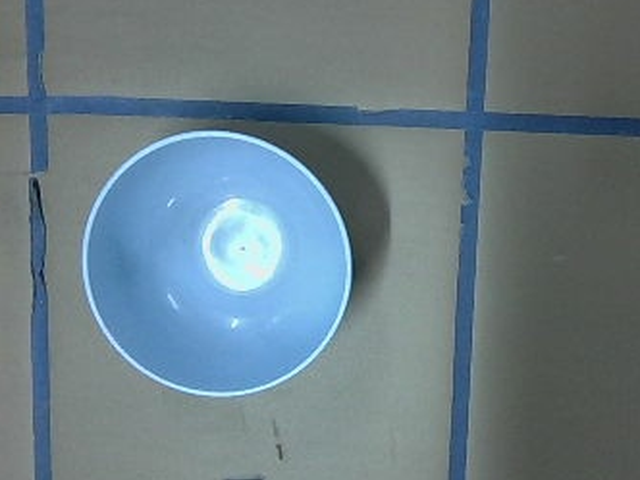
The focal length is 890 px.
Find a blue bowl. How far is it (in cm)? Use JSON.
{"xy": [218, 261], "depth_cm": 50.1}
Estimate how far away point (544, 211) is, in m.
0.49
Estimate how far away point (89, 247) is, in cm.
45.2
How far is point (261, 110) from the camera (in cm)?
49.5
